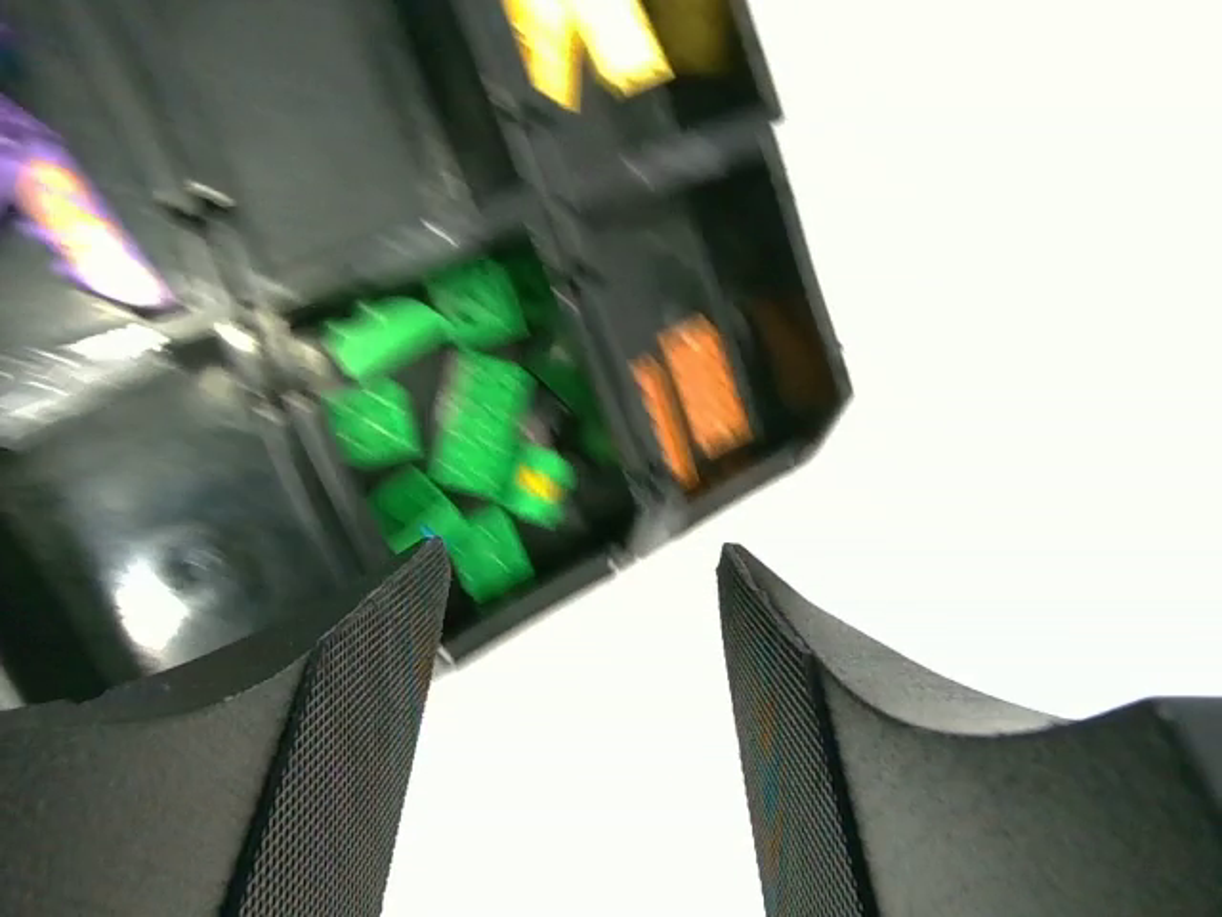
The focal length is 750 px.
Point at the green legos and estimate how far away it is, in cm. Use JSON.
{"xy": [443, 417], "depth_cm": 35.1}
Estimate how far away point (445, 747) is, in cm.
37.8
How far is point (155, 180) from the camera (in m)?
0.235
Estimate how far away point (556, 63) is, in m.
0.329
